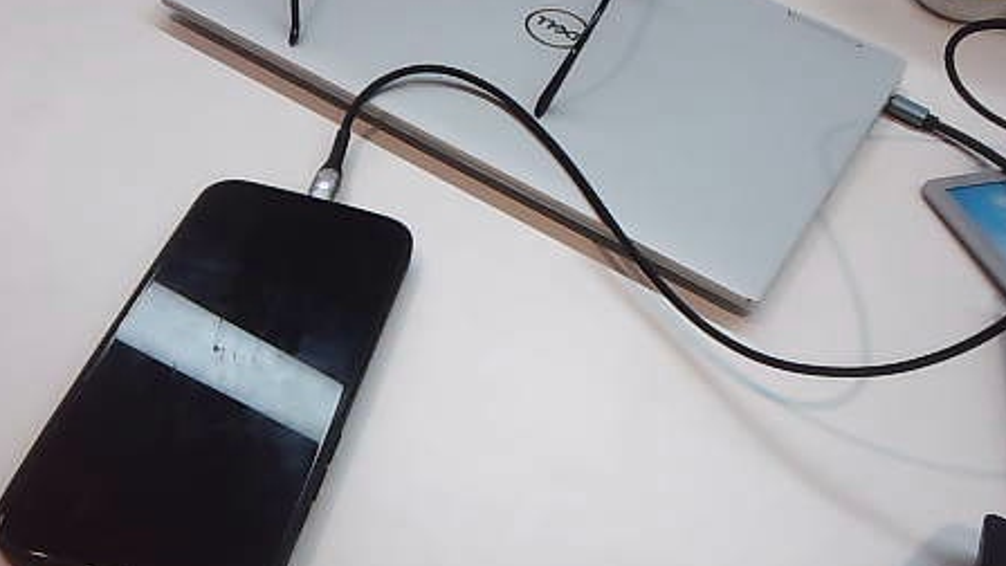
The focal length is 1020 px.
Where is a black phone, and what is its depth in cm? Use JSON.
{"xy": [162, 488], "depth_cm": 30.0}
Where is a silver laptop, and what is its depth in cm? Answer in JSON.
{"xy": [712, 111], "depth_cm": 46.4}
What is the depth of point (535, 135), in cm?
43.2
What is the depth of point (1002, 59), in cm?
56.3
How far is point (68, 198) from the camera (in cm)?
38.1
